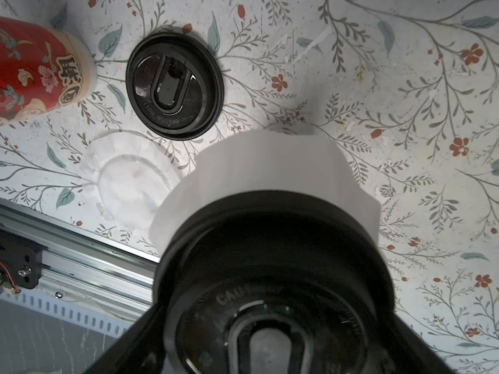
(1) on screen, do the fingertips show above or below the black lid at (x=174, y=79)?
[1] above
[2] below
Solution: [2]
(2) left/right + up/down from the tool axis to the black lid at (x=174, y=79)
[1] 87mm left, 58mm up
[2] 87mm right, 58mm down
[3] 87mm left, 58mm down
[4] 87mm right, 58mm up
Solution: [1]
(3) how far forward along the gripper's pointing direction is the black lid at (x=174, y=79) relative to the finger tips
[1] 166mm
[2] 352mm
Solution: [1]
